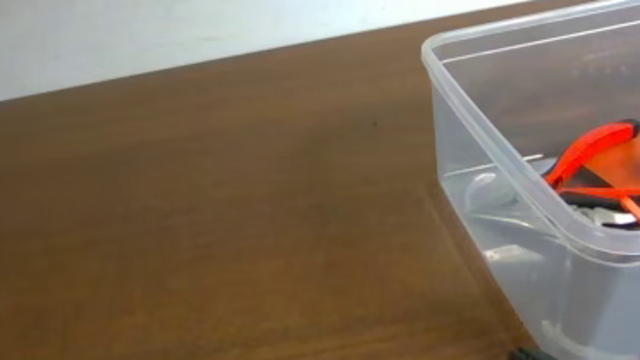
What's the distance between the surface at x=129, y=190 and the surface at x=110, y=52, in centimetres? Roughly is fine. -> 24 cm
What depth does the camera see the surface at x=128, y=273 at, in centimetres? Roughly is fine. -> 35 cm
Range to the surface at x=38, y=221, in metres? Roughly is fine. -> 0.40 m
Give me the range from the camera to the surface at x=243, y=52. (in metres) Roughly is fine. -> 0.61 m
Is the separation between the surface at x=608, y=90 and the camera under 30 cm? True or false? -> false
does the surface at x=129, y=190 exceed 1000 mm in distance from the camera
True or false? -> false
